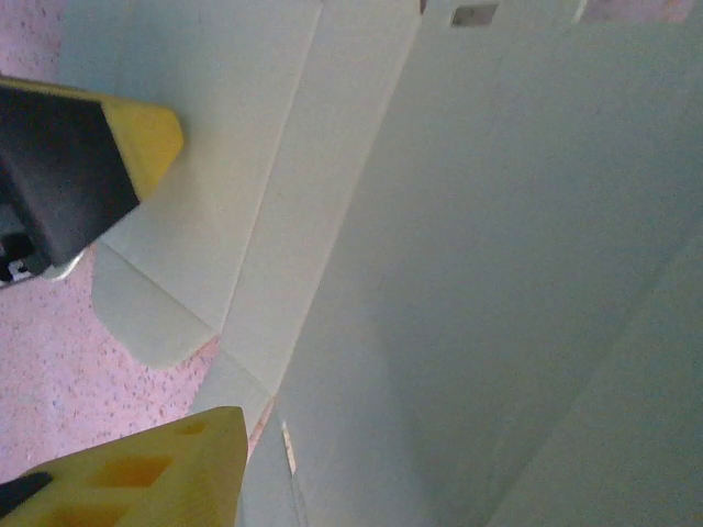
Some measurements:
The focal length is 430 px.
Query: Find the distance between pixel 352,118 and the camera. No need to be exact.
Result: 6 inches
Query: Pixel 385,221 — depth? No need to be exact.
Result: 6 inches
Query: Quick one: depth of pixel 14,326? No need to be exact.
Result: 12 inches
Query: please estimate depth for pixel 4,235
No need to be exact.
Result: 5 inches
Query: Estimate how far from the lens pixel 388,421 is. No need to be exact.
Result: 6 inches
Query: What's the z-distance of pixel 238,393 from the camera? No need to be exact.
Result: 8 inches
